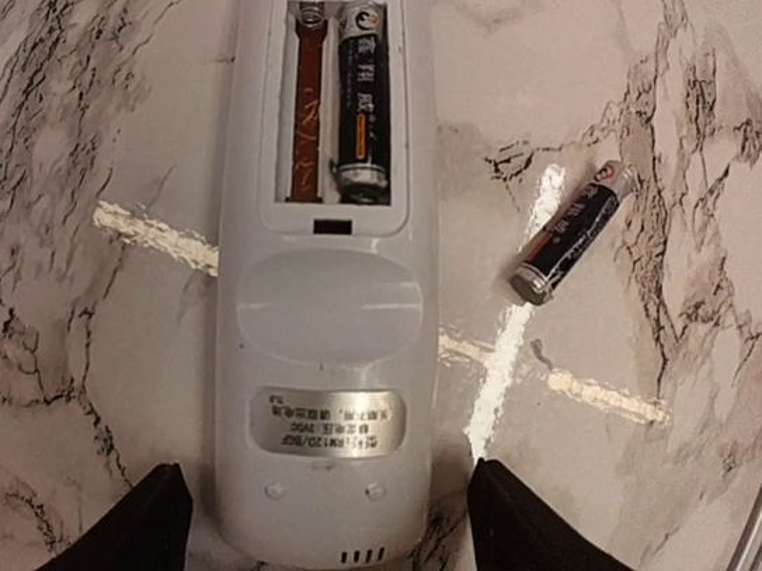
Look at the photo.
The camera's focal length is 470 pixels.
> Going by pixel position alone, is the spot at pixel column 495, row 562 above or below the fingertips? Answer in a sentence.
The spot at pixel column 495, row 562 appears below the fingertips in the image.
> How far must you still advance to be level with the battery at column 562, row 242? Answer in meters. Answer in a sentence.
Projected onto the approach axis, the distance from the fingertips to the battery at column 562, row 242 comes to 0.027 meters.
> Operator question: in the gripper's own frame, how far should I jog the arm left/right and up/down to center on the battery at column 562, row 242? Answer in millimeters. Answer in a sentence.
Move the gripper 53 millimeters to the right and 47 millimeters up.
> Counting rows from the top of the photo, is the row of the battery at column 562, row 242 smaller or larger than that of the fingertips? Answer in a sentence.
The row number is smaller for the battery at column 562, row 242.
